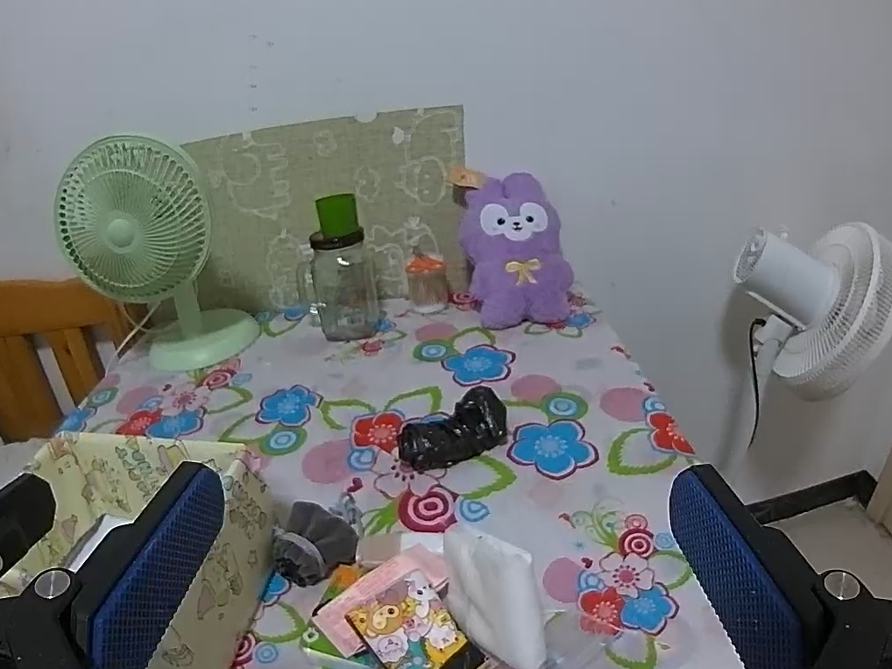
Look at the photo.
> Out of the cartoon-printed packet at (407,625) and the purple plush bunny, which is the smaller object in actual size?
The cartoon-printed packet.
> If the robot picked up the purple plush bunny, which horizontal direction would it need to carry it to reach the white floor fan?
Right.
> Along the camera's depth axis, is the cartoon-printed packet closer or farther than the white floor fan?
Closer.
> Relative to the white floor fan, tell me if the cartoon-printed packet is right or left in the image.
Left.
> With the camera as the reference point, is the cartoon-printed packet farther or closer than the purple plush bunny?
Closer.
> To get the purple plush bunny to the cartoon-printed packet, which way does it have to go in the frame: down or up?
Down.
